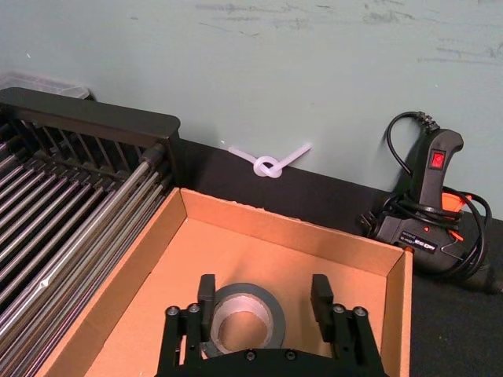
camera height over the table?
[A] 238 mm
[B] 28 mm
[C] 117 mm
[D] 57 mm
A

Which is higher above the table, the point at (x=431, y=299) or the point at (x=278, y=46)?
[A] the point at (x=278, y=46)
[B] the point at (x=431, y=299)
A

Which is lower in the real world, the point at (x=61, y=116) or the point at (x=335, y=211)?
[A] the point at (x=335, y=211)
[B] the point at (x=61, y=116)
A

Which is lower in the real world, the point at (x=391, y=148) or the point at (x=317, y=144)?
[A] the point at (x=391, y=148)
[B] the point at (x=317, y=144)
B

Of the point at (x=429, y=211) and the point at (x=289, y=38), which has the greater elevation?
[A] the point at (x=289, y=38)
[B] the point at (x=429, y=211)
A

